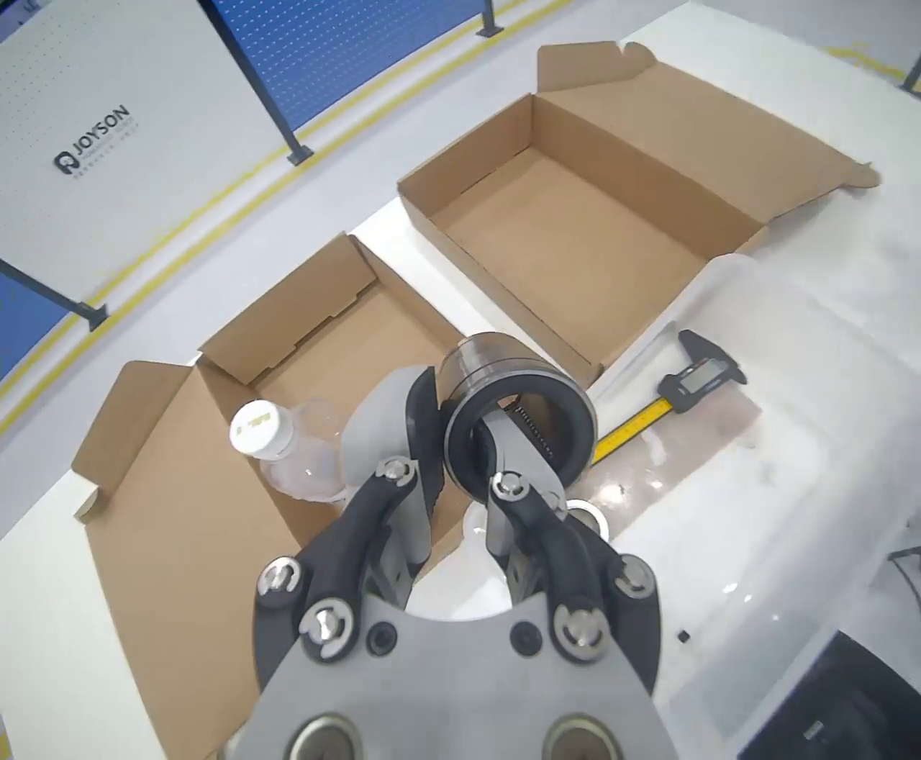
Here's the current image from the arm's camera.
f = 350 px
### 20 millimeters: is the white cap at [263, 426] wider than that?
yes

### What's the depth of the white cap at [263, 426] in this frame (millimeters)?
178 millimeters

